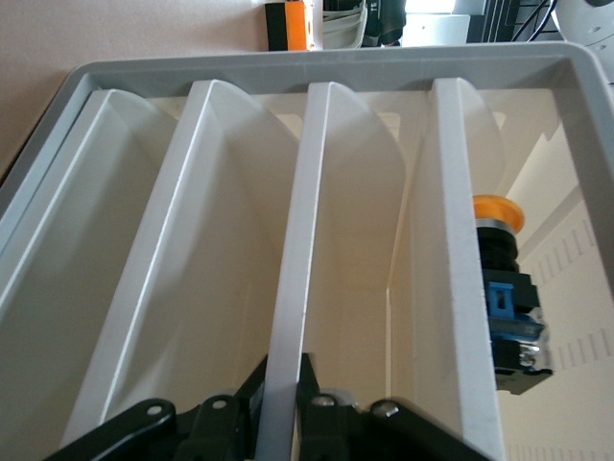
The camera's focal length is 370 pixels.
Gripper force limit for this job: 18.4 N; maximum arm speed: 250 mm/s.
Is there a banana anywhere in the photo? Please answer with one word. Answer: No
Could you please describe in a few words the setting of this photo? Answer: A divided bin on a tabletop
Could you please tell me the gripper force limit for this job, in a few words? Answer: 18.4 N
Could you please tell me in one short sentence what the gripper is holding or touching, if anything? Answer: The gripper's fingers are on either side of a light-coloured divider in the bin.
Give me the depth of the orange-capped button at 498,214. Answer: about 166 mm
